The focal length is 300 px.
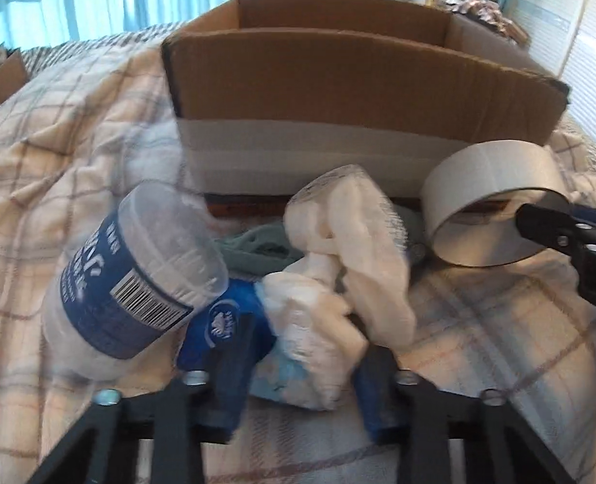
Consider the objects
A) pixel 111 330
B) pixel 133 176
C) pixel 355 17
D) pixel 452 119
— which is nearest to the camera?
pixel 111 330

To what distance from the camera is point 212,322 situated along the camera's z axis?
127 millimetres

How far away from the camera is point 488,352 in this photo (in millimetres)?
103

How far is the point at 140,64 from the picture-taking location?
0.846ft

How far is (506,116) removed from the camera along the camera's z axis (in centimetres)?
11.4

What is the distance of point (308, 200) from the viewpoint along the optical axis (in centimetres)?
12.4

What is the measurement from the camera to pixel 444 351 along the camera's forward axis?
11.1 cm

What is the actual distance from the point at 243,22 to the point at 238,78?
0.178 metres

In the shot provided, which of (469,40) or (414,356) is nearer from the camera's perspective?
(414,356)

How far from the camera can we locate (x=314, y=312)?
9.8cm

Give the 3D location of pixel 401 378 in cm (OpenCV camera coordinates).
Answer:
(3.0, 4.0, 7.6)

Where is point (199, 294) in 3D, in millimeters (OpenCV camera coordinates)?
(-37, 19, 105)

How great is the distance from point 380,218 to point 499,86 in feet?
0.301

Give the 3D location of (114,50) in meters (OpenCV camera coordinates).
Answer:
(-0.298, -0.314, 0.342)

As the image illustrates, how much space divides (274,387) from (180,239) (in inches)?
2.77

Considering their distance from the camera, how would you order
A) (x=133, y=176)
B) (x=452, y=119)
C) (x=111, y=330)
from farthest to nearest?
(x=133, y=176), (x=452, y=119), (x=111, y=330)

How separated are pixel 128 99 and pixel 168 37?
19.0cm

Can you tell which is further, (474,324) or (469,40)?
(469,40)

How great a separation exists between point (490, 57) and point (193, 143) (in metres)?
0.232

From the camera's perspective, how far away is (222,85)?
11.0 cm

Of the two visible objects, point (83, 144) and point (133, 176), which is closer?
point (133, 176)

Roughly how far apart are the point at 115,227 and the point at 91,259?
0.060 feet

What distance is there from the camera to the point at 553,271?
0.406 ft
